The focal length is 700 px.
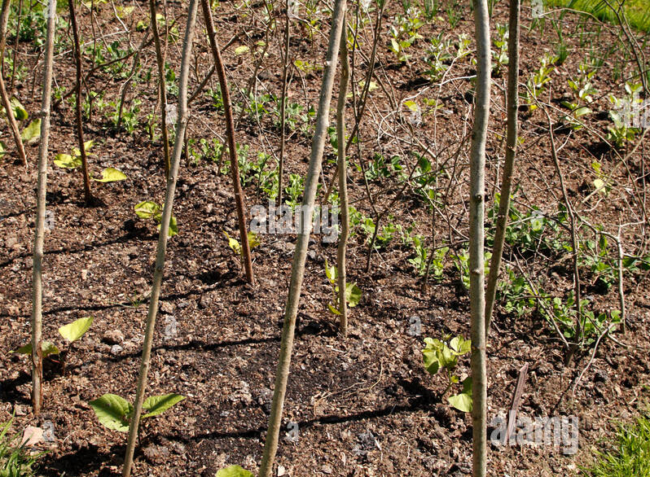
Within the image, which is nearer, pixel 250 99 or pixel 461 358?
pixel 461 358

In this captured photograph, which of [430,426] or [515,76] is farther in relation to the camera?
[430,426]

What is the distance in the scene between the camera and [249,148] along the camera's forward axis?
12.3 feet

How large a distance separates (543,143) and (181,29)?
8.13ft

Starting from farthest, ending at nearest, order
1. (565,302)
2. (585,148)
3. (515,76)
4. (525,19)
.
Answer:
(525,19) → (585,148) → (565,302) → (515,76)

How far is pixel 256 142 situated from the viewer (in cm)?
384

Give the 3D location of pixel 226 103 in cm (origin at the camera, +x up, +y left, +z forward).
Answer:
(47, 35, 247)

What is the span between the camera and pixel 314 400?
242 cm

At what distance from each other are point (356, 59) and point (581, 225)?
2.09m

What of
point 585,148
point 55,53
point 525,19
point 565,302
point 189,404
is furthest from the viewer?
point 525,19

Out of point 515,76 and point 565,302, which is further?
point 565,302

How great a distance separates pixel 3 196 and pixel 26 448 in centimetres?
151

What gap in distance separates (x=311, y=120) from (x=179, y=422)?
6.79 feet

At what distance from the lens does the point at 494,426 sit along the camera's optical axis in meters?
2.39

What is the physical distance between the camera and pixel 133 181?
3.49 metres

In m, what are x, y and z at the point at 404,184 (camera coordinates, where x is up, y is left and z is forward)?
(0.25, -0.37, 3.31)

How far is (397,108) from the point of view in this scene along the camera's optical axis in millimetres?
3499

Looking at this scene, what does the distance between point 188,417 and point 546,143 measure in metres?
2.82

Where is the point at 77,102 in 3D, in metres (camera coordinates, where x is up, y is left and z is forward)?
(0.57, 1.03, 2.89)

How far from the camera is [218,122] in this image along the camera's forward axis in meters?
3.96

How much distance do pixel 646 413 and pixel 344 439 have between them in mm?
1168

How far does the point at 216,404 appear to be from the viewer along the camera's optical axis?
237cm

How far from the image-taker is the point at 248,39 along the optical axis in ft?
15.4
